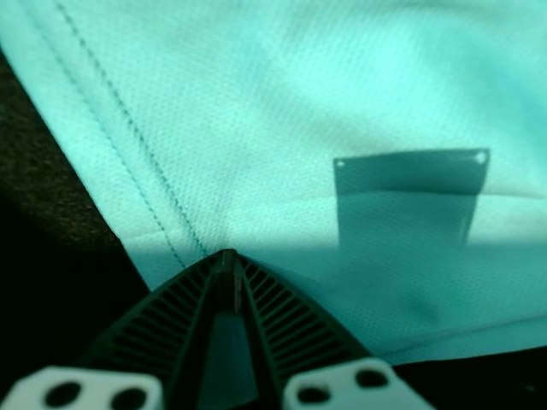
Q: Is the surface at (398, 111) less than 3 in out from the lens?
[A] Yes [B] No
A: [B]
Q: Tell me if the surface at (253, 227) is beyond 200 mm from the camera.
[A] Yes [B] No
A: [B]
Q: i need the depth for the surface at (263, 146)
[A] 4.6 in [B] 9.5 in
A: [A]
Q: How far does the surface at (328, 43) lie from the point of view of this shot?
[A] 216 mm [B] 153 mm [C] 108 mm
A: [C]
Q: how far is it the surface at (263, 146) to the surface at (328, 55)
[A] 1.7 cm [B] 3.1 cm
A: [B]
